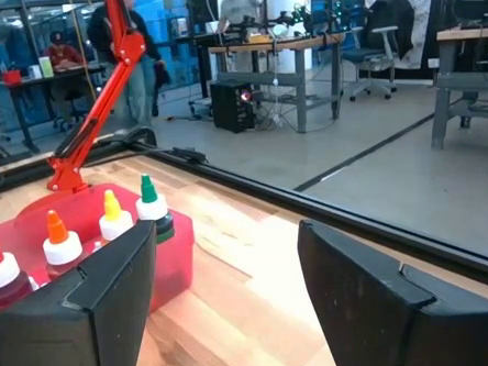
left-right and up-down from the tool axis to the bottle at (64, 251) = 0.12 m to the left, then 0.09 m down
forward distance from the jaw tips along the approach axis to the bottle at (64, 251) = 0.14 m
